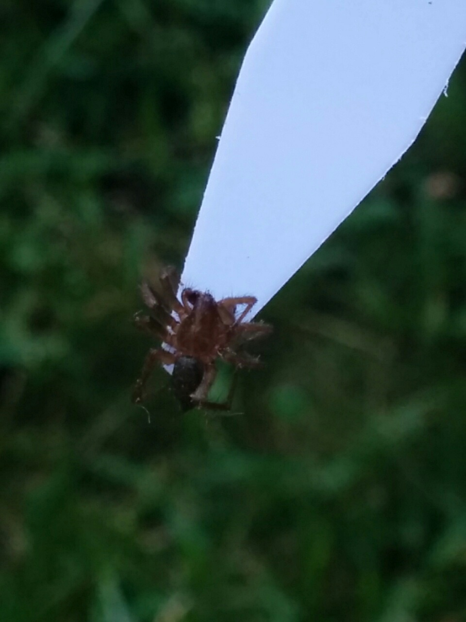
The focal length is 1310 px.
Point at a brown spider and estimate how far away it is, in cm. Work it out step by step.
Pixel: (195, 338)
Edge pixels: (171, 267), (217, 409)
Size in the image = sqrt((217 - 171)^2 + (409 - 267)^2) = 149 px
Real size: about 1.3 cm
Distance from the camera = focal length * real size / size in the image = 1310 * 1.3 / 149 = 11.4 cm
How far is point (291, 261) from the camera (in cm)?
8.7
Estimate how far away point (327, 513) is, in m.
0.138
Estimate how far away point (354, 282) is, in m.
0.152
